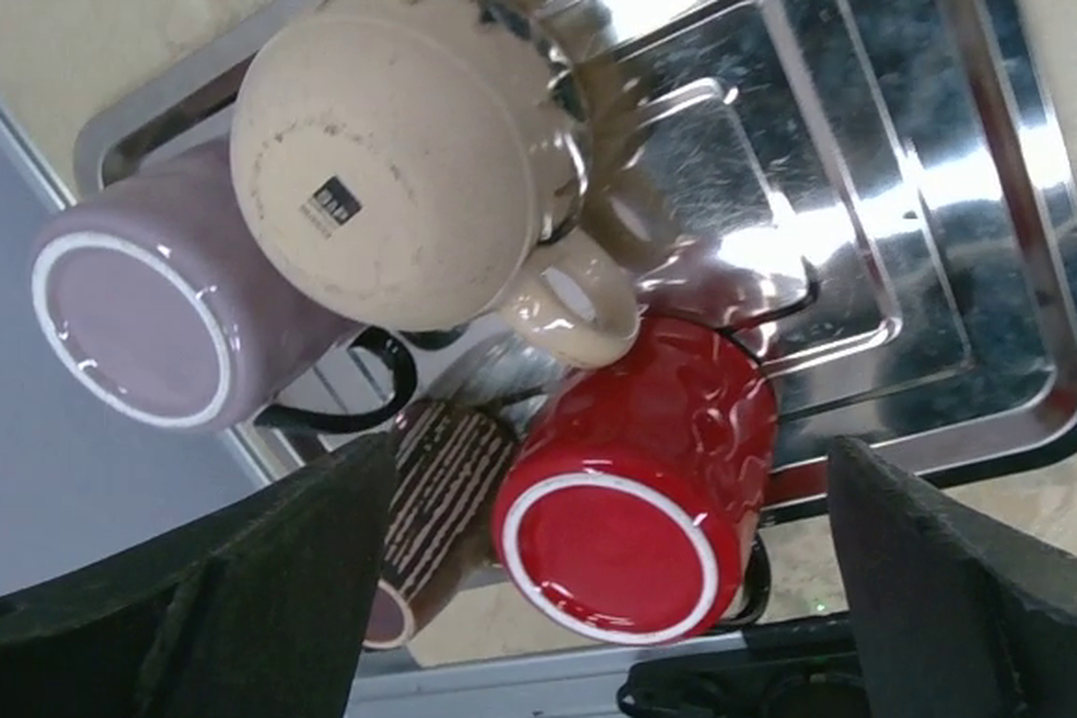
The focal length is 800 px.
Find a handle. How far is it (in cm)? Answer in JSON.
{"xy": [589, 342], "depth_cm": 24.6}
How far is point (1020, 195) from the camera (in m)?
0.25
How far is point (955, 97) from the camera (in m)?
0.24
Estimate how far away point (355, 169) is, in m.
0.20
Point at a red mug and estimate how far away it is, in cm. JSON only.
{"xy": [626, 509], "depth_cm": 23.8}
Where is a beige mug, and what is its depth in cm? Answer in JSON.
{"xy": [407, 171], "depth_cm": 19.6}
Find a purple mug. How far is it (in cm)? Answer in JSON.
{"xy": [179, 325], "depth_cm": 24.1}
